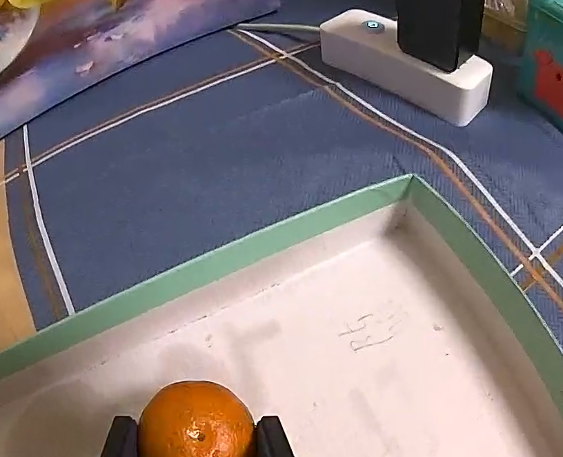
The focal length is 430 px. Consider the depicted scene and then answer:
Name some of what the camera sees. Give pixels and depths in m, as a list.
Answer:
- white power strip (405,64): 0.238 m
- mandarin (196,441): 0.096 m
- tray (125,309): 0.144 m

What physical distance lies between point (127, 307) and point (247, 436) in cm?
6.8

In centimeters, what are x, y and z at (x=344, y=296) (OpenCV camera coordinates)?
(2.5, 2.6, 16.4)

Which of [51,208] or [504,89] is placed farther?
[504,89]

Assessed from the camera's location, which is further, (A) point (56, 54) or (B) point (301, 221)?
(A) point (56, 54)

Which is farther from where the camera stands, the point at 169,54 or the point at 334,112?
the point at 169,54

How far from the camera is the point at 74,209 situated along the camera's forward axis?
0.679 feet

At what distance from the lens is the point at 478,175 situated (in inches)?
8.03

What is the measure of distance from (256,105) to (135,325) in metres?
0.158

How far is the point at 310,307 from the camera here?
0.532 ft

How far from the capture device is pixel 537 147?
0.718 ft

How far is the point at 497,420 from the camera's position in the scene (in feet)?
0.419

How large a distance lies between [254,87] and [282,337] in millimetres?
176

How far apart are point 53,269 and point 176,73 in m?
0.180

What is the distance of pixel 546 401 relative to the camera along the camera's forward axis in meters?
0.121

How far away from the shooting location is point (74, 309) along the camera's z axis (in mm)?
167

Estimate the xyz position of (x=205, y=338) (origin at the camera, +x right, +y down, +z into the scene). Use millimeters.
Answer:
(-29, 42, 156)

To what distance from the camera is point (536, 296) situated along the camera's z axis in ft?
0.524
